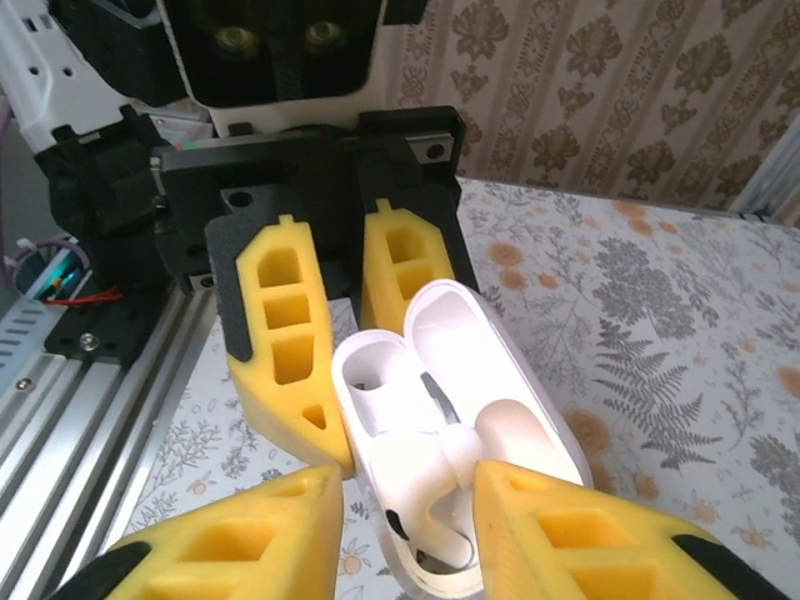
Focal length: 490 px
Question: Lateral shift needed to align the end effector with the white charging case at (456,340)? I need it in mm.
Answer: 11 millimetres to the right

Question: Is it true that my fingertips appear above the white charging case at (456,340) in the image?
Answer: no

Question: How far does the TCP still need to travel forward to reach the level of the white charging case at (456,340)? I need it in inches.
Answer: 1.0 inches

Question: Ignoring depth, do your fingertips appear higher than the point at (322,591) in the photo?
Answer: yes

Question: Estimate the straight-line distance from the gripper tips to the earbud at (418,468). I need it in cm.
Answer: 0.7 centimetres

